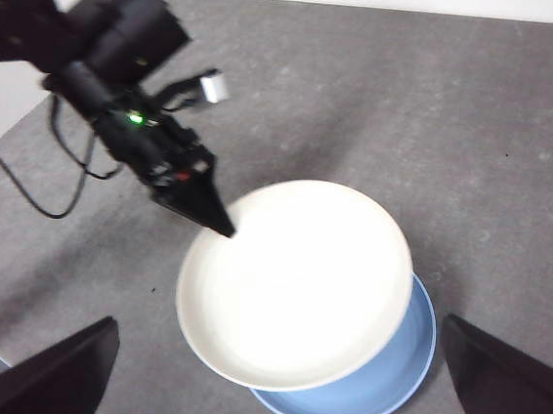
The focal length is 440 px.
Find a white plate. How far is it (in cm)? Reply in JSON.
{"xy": [289, 303], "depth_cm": 37.6}
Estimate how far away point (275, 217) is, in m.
0.405
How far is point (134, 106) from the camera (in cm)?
33.9
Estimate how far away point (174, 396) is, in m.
0.450
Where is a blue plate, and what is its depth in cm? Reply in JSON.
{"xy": [357, 400], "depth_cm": 40.7}
